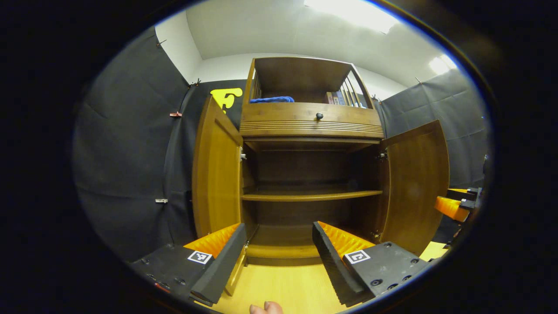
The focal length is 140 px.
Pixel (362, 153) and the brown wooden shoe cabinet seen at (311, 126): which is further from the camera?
Pixel (362, 153)
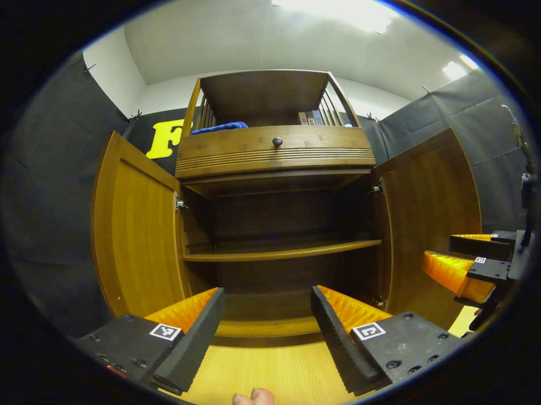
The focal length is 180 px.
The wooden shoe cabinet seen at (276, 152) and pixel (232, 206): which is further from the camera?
Pixel (232, 206)
